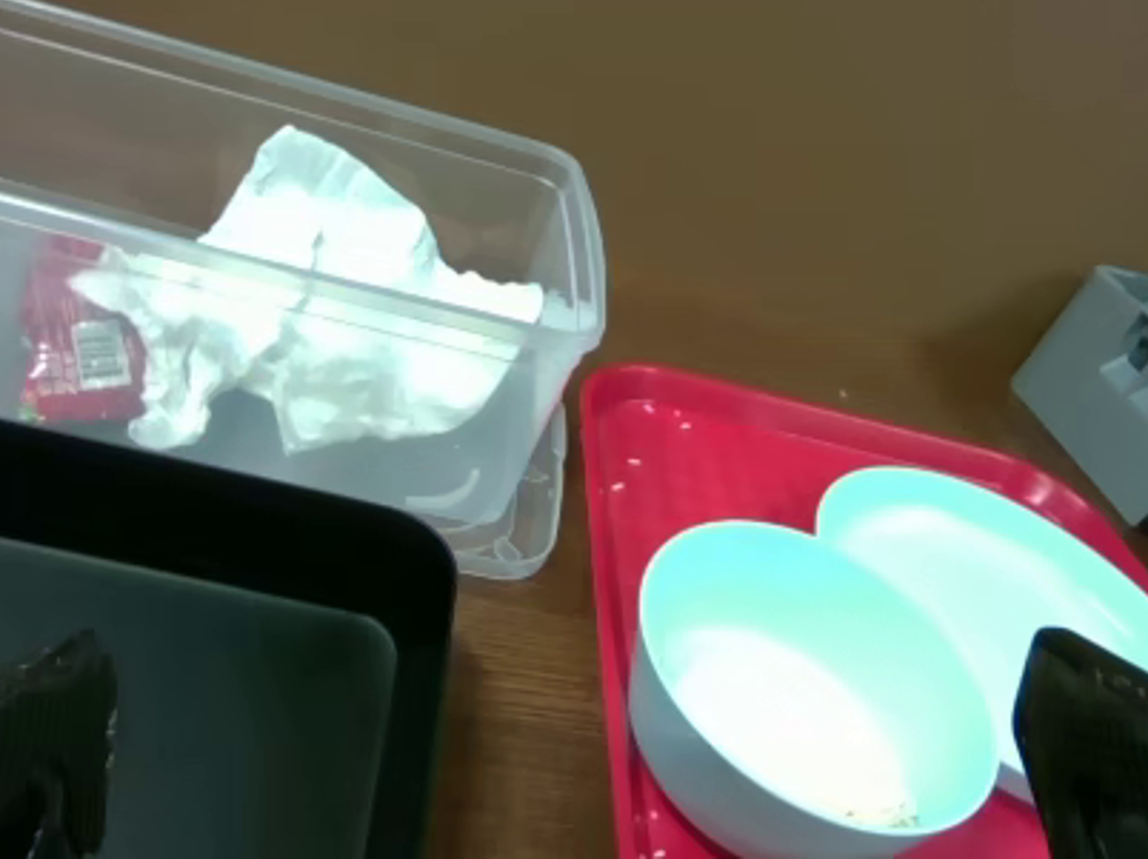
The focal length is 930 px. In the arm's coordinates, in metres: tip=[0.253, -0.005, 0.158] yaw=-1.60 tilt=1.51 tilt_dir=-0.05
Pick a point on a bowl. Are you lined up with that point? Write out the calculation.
Bowl: pixel (812, 720)
Going straight down, the gripper lands: below the picture
Gap right in the picture: about 0.143 m
Gap up in the picture: about 0.153 m
Picture right, in the arm's axes = (cos(yaw), sin(yaw)) = (cos(-1.60), sin(-1.60)) = (-0.029, -1.000)
Picture up, in the arm's axes = (-sin(yaw), cos(yaw)) = (1.000, -0.029)
Move = gap right * picture right + gap up * picture up = 0.143 * (-0.029, -1.000) + 0.153 * (1.000, -0.029) = (0.149, -0.147) m
New position = tip + move = (0.253, -0.005) + (0.149, -0.147) = (0.402, -0.152) m
Length of the move = sqrt(0.149^2 + (-0.147)^2) = 0.209 m
Lined up (within 0.02 m)? 0.209 >= 0.02, so no
